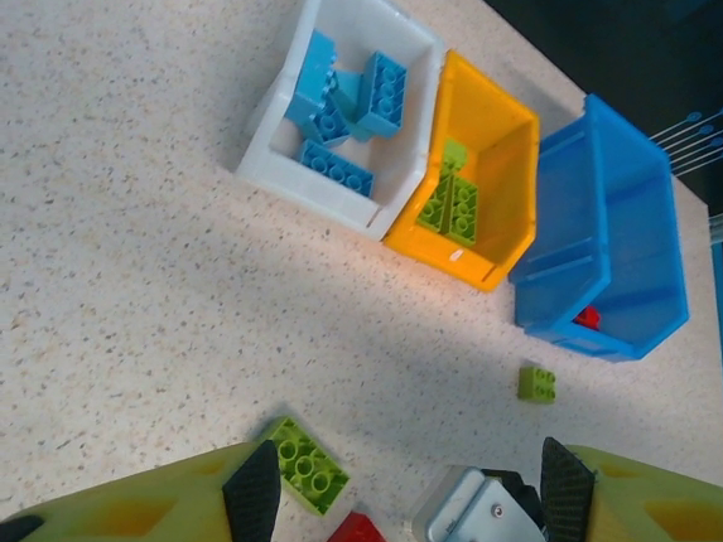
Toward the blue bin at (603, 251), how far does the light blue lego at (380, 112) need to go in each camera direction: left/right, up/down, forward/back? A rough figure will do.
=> 20 centimeters right, 11 centimeters down and 5 centimeters forward
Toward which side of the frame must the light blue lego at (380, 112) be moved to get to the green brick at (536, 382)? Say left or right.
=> right
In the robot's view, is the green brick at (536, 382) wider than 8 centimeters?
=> no
